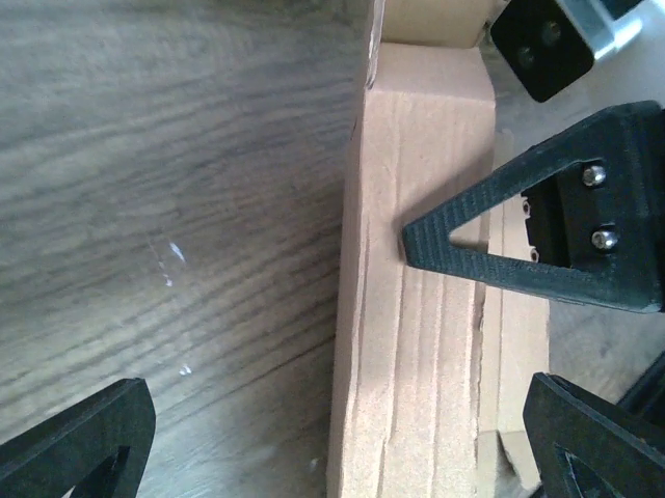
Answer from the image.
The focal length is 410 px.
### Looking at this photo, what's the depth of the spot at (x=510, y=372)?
~0.298 metres.

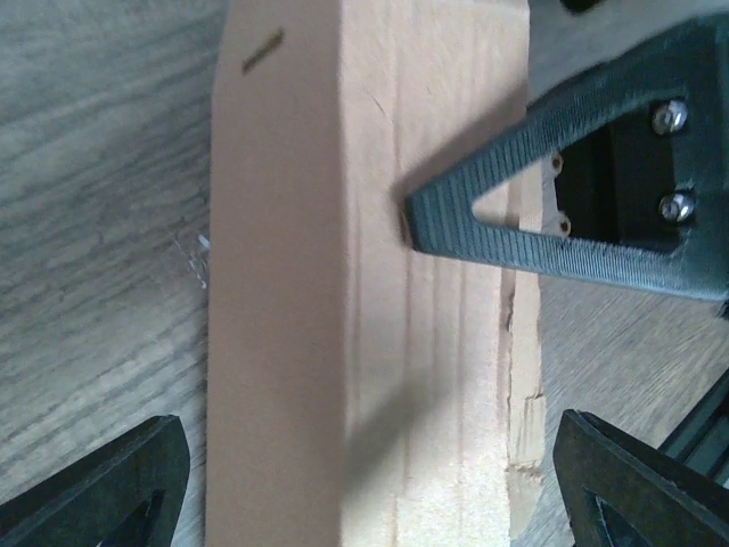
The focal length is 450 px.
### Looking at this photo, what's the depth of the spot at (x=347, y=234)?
~0.106 metres.

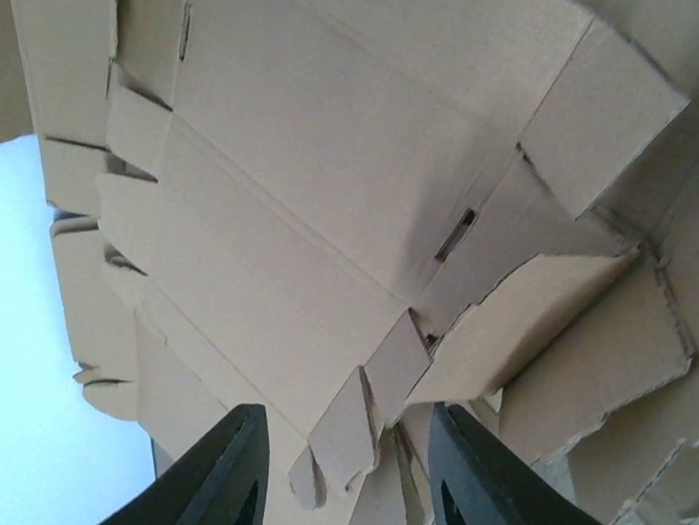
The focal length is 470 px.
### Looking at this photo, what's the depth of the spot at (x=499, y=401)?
~0.202 metres.

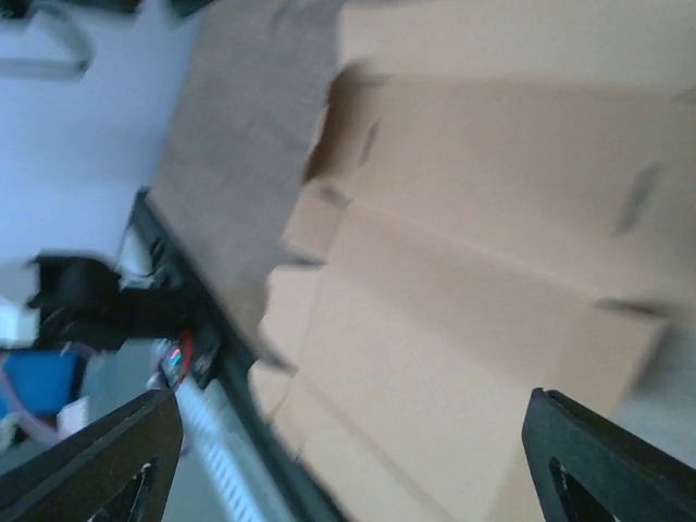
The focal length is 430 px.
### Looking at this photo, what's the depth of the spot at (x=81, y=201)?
~0.653 metres.

